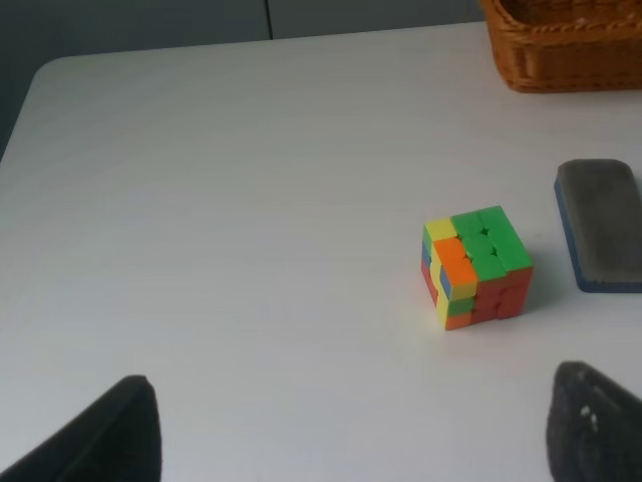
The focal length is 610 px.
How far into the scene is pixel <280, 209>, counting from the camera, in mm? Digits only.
502
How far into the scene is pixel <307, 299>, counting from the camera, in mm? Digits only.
445
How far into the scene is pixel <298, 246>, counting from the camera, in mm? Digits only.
477
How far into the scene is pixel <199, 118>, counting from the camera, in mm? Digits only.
578
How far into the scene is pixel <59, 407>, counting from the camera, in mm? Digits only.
400
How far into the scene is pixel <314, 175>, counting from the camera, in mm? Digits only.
526
